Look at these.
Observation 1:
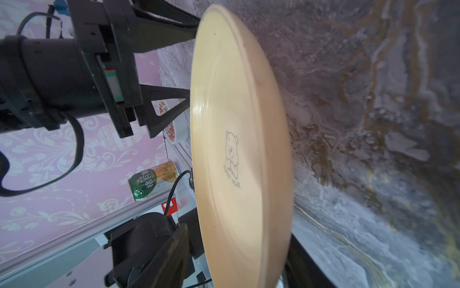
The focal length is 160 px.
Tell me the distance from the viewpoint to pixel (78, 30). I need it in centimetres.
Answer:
around 9.4cm
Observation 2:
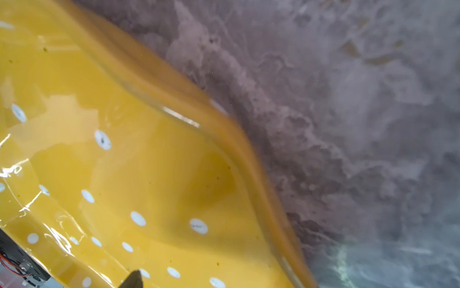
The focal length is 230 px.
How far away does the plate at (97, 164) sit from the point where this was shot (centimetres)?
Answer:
around 10.2cm
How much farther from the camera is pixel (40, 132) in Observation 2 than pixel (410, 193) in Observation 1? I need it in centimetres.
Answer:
2.8cm
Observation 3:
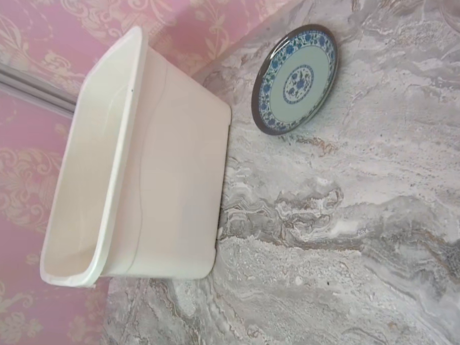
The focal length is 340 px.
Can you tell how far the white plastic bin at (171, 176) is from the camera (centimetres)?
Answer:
around 48.2cm
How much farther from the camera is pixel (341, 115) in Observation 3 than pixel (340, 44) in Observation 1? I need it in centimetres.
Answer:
33.0cm
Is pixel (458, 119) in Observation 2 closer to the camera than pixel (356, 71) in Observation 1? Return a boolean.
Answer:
true
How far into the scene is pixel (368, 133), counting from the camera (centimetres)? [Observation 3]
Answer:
around 37.4cm
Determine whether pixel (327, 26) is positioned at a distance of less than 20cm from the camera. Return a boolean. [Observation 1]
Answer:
true
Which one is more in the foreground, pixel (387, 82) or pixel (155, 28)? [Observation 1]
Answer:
pixel (387, 82)
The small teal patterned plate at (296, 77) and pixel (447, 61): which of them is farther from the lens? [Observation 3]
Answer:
the small teal patterned plate at (296, 77)
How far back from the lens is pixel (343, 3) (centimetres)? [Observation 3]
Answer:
around 46.6cm
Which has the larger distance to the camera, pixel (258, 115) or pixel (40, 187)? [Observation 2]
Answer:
pixel (40, 187)
